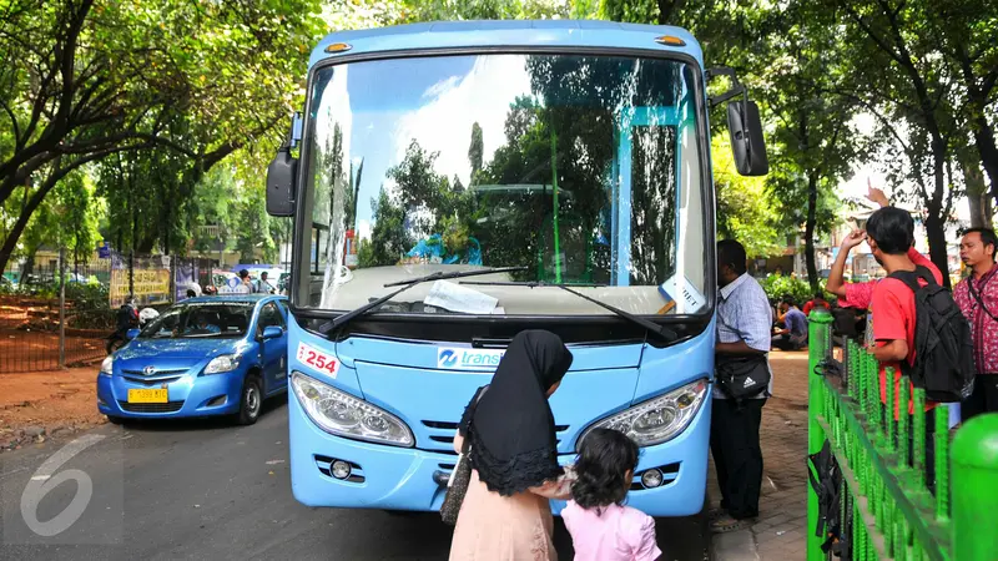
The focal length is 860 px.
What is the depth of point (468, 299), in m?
4.50
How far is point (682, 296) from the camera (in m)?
4.57
